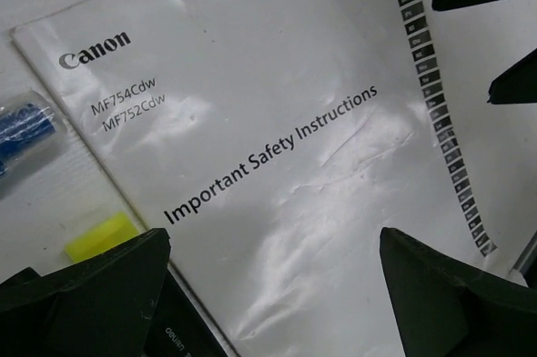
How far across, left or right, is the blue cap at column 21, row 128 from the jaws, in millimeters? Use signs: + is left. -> +87
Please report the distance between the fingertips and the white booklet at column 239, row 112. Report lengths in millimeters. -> 73
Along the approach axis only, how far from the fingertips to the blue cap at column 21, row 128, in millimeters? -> 15
